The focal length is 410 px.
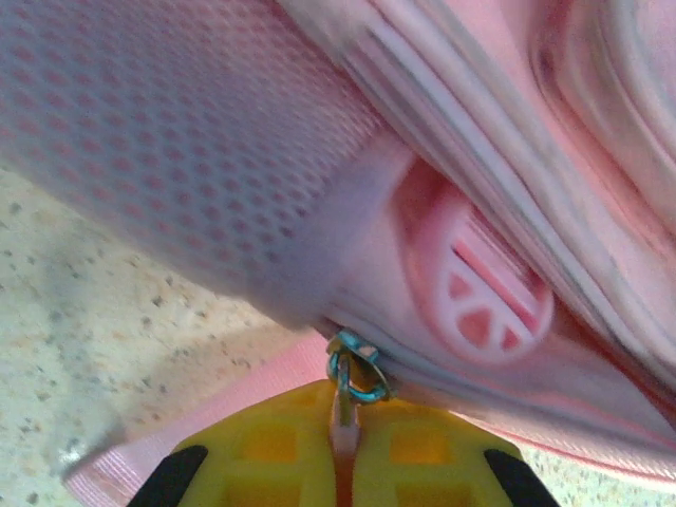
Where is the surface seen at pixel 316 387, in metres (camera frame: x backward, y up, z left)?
(-0.085, -0.028, 0.004)

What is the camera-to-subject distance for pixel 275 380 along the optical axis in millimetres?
138

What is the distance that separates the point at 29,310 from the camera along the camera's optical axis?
11.4cm

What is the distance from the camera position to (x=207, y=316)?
12.9 cm

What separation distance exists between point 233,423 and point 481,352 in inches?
1.83

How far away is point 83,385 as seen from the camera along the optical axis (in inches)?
4.75

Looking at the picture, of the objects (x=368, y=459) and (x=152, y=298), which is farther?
(x=152, y=298)

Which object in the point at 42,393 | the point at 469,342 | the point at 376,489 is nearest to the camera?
the point at 376,489

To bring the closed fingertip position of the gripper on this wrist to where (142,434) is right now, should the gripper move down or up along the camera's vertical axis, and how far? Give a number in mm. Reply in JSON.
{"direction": "down", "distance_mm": 23}

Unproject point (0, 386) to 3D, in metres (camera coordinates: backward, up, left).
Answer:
(-0.114, -0.037, 0.095)

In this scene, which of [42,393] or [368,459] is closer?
[368,459]

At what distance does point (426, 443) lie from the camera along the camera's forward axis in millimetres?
69

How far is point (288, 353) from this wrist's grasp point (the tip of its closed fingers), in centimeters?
4.9

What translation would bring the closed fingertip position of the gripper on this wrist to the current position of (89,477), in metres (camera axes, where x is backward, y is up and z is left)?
(-0.031, -0.035, 0.077)

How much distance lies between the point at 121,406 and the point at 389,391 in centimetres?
9.3

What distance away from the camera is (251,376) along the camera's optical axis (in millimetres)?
136

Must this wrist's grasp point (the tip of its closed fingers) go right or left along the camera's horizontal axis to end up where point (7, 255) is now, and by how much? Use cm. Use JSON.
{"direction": "left", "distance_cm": 9.1}

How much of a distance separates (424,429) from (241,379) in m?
0.08

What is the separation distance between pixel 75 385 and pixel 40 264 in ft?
0.12

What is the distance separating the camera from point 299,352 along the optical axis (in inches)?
5.48

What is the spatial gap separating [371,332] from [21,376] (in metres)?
0.11

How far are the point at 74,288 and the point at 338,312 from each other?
88 mm

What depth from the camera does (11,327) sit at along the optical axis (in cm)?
11.3

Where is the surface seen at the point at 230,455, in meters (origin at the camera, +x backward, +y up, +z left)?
(-0.061, -0.030, 0.016)

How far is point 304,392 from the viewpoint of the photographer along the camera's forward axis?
0.08 metres

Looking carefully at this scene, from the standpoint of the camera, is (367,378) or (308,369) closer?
(367,378)

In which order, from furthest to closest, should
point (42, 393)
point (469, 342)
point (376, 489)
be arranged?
1. point (42, 393)
2. point (469, 342)
3. point (376, 489)
